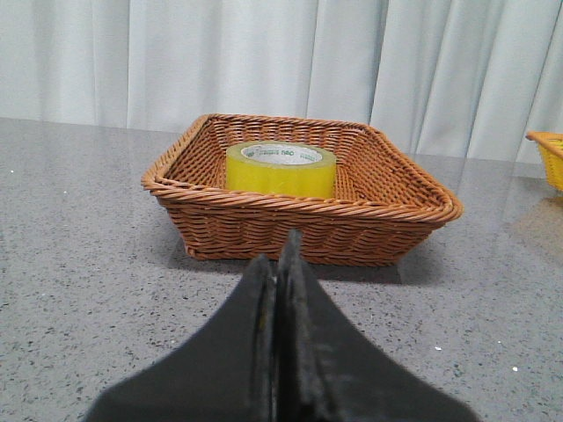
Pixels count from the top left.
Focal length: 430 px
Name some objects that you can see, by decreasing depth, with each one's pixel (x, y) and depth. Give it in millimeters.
- yellow tape roll: [303, 170]; 384 mm
- brown wicker basket: [375, 234]; 318 mm

